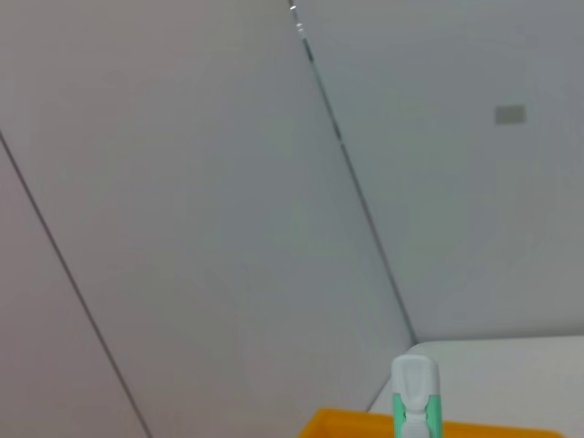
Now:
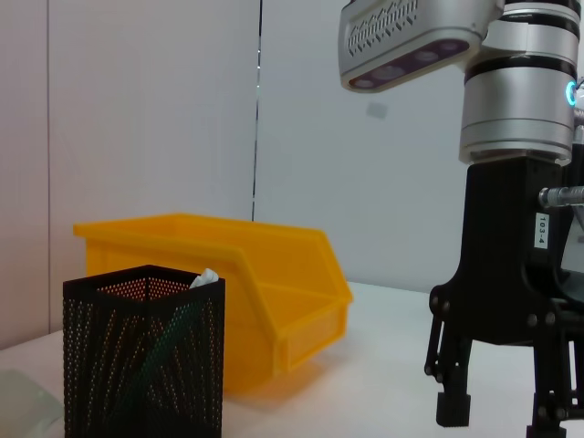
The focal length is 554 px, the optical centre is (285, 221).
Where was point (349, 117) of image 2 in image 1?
[460, 143]
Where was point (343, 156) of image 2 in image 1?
[470, 193]
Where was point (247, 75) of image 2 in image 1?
[312, 137]
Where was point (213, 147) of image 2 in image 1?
[307, 249]
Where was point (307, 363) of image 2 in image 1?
out of view
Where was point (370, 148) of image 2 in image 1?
[505, 173]
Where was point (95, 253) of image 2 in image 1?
out of view
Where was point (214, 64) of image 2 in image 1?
[271, 155]
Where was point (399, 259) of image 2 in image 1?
out of view
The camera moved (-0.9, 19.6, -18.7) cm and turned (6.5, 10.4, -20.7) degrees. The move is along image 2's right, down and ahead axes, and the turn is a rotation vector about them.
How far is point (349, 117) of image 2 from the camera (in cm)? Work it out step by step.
In image 1: (460, 143)
Lens distortion: small
Without the rotation = (460, 143) rotated by (-6.5, -10.4, 20.7) degrees = (360, 253)
Parallax in y = 253 - 117 = 136 px
Pixels from centre = 253 - 221 = 32 px
Depth = (focal length · move down - pixels from centre · move ahead) / parallax = (554 · 19.6 - 32 · (-18.7)) / 136 = (10858.4 - (-598.4)) / 136 = 11456.8 / 136 = 84.2 cm
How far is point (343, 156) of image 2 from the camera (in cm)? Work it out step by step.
In image 1: (470, 193)
Lens distortion: small
Without the rotation = (470, 193) rotated by (-6.5, -10.4, 20.7) degrees = (353, 302)
Parallax in y = 302 - 156 = 146 px
Pixels from centre = 302 - 221 = 81 px
Depth = (focal length · move down - pixels from centre · move ahead) / parallax = (554 · 19.6 - 81 · (-18.7)) / 146 = (10858.4 - (-1514.7)) / 146 = 12373.1 / 146 = 84.7 cm
